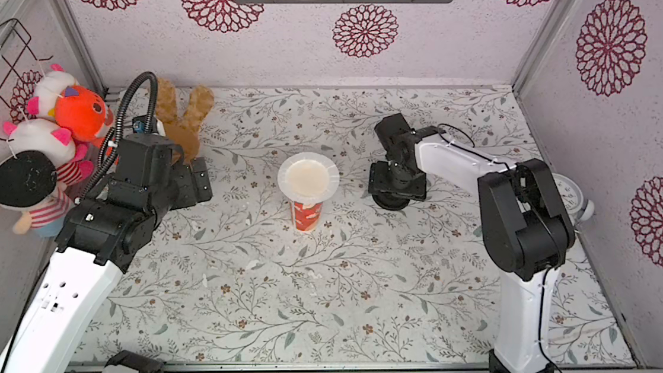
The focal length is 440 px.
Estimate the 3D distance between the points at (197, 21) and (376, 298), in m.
0.771
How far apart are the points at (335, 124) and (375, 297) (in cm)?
45.5
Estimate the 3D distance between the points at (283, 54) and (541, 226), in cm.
80.0
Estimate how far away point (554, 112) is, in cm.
115.0
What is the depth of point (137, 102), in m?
1.215
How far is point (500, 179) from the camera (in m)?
0.563
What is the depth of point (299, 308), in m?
0.862
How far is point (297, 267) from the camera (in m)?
0.913
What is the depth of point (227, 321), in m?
0.843
